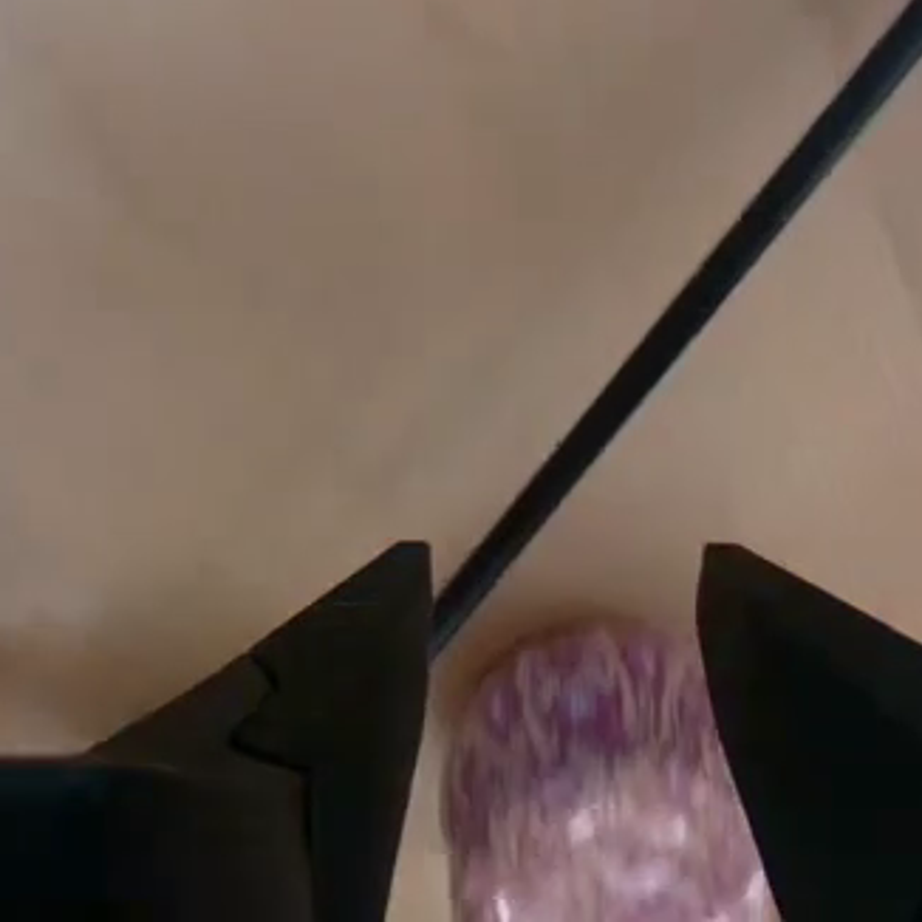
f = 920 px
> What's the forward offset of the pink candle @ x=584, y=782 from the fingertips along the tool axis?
2.1 centimetres
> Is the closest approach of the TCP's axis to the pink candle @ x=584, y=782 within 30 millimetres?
nope
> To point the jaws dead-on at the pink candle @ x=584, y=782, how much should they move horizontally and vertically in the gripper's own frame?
right by 0.7 centimetres and down by 4.8 centimetres
